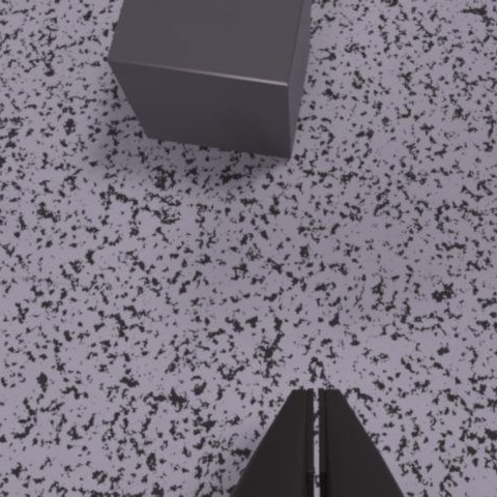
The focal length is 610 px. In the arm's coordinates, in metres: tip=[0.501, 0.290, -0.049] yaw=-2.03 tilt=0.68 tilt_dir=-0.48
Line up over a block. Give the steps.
Block: pixel (214, 70)
Where the gripper would land if lowered vertically: (313, 410)
Offset right in the picture ≈ -0.027 m
Offset up in the picture ≈ 0.088 m
Picture right, in the arm's axes = (cos(yaw), sin(yaw)) = (cos(-2.03), sin(-2.03)) = (-0.443, -0.896)
Picture up, in the arm's axes = (-sin(yaw), cos(yaw)) = (0.896, -0.443)
Move = offset right × picture right + offset up × picture up = -0.027 × (-0.443, -0.896) + 0.088 × (0.896, -0.443) = (0.091, -0.015) m
New position = tip + move = (0.501, 0.290) + (0.091, -0.015) = (0.592, 0.275) m
Distance to move = √(0.091² + (-0.015)²) = 0.092 m
Lined up already (within 0.02 m)? 0.092 ≥ 0.02, so no
